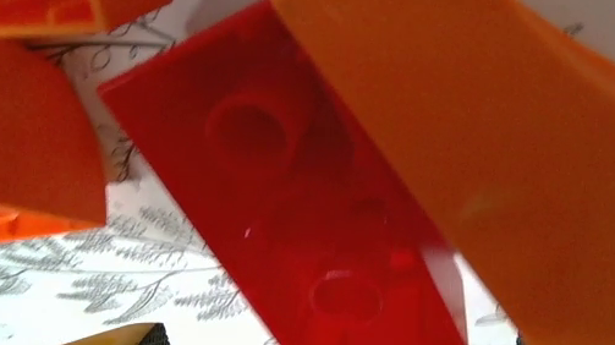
[request] If I want to set a napkin beside the red brick at pixel (298, 235) on the side facing the orange wedge, which side of the red brick at pixel (298, 235) is that in the image, left or right?
[reply] right
[request] Suppose the robot picks up the orange wedge, then the red brick at pixel (298, 235). Which way does its hand move between the picks, left or right?
[reply] left
